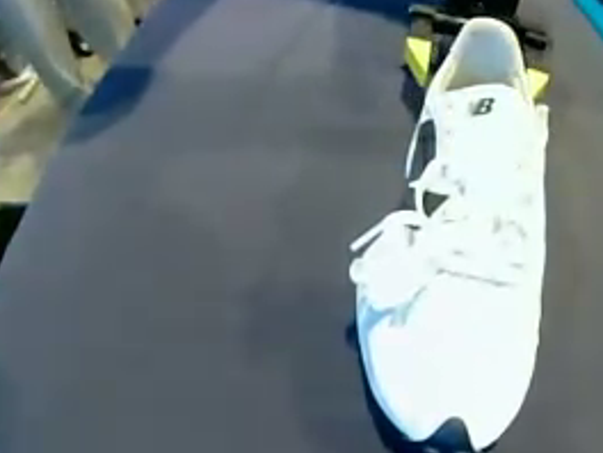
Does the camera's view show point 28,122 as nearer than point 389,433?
No

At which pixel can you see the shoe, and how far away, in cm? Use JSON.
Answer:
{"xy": [469, 241], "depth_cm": 22.7}

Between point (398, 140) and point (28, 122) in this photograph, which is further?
point (28, 122)

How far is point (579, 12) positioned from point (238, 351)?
72.3cm

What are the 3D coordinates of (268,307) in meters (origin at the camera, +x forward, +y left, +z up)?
(0.307, 0.021, -0.052)

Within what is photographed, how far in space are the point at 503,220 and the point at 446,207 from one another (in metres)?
0.031

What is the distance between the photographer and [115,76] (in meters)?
0.522

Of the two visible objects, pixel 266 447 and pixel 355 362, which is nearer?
pixel 266 447

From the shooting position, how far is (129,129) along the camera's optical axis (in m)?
0.447

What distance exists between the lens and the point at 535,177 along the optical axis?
259 millimetres

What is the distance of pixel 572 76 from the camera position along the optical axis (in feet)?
1.592

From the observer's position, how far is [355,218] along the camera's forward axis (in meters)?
0.350

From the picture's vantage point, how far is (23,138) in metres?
1.821

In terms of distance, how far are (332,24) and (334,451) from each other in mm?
487

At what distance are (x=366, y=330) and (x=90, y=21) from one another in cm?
170.0

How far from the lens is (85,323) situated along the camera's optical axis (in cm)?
30.9

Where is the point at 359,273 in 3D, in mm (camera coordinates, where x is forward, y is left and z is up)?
(246, -30, -24)

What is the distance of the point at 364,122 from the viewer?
0.422 m
